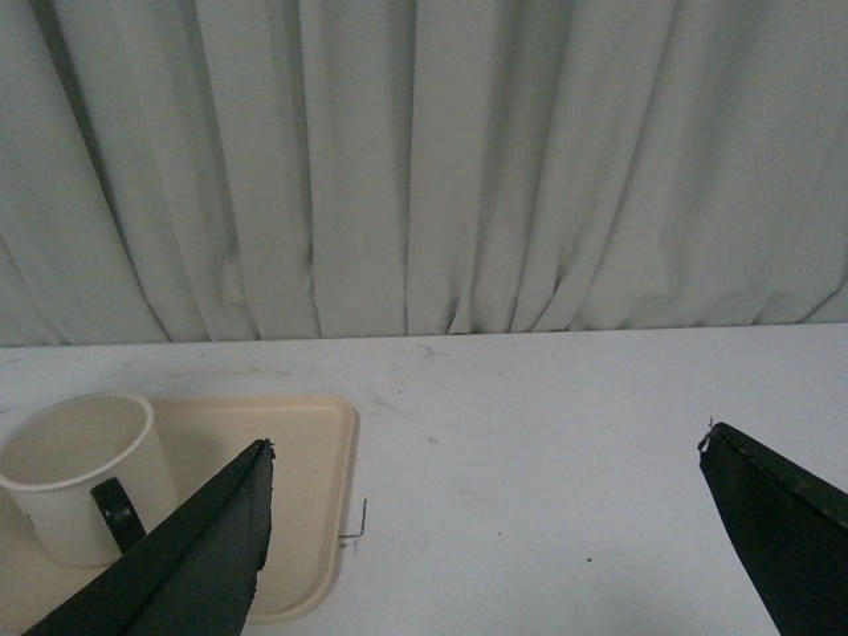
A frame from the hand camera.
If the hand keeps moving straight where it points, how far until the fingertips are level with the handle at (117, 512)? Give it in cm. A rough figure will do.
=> 14 centimeters.
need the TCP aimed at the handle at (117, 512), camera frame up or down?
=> Down.
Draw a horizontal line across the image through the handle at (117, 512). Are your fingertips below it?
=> No.
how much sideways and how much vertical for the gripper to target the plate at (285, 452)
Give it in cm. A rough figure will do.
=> Left 13 centimeters, down 26 centimeters.
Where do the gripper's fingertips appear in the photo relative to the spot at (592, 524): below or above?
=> Above.
